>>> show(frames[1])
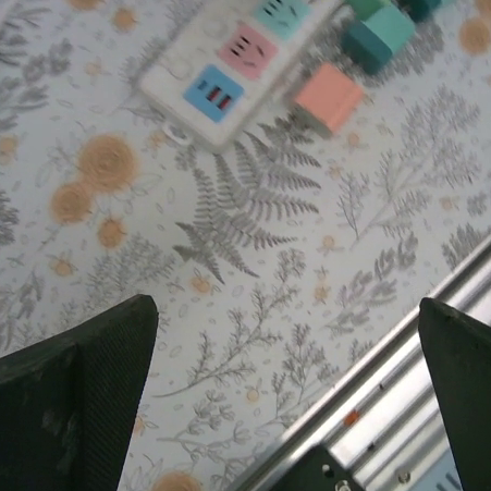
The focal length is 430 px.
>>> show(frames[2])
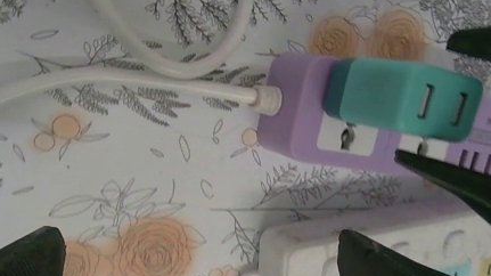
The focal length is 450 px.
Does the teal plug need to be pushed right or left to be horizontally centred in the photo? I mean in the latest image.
left
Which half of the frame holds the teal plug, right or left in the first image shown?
right
